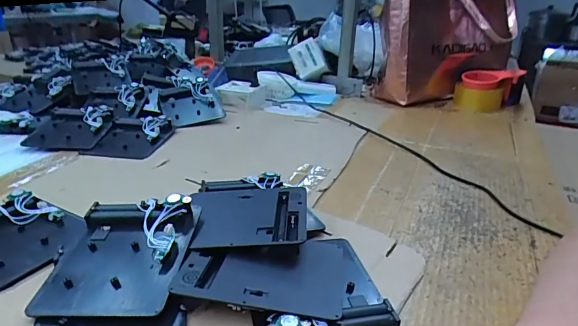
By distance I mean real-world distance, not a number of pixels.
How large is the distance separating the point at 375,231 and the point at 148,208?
23.9 cm

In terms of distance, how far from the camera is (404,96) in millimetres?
927

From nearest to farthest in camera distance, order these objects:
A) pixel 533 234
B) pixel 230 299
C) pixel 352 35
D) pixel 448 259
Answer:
1. pixel 230 299
2. pixel 448 259
3. pixel 533 234
4. pixel 352 35

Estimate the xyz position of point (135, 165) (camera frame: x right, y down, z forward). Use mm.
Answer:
(-232, 4, 624)

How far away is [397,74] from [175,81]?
19.60 inches

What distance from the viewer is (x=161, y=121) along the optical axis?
0.73 meters

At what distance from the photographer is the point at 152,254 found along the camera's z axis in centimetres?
35.7

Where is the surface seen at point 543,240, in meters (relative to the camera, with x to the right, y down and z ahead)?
(0.281, 0.085, 0.455)

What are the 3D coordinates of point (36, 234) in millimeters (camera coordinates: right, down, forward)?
(-261, 74, 426)

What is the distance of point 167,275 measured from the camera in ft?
1.12

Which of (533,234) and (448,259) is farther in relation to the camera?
(533,234)

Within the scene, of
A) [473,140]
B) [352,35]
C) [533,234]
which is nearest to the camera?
[533,234]

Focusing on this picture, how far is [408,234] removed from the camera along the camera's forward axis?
0.45 metres

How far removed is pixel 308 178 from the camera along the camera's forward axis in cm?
57.9

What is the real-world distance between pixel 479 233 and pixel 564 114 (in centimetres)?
184.4

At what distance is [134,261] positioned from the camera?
0.36 metres

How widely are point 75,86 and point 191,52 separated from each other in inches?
31.56

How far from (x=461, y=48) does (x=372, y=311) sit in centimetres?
79.3

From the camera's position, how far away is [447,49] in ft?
3.00

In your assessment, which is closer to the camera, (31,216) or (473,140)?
(31,216)

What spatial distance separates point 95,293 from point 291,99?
28.20 inches

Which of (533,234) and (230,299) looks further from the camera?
(533,234)

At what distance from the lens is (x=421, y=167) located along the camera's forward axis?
2.060 ft
